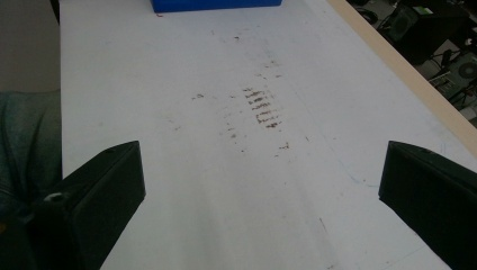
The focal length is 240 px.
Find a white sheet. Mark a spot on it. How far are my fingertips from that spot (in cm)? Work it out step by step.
Where the fingertips would meet: pixel (257, 153), depth ≈ 11.2 cm
White sheet: pixel (236, 140), depth ≈ 29.7 cm
Forward = object depth - fingertip depth = 29.7 - 11.2 = 18.5 cm
Right of the fingertips ≈ -1.0 cm
Down from the fingertips ≈ -0.3 cm
Straight-line distance = √(forward² + right² + down²) = √(18.5² + (-1.0)² + (-0.3)²) = 18.5 cm
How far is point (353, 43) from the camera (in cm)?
45.0
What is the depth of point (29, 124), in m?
0.380
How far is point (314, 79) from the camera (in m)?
0.378
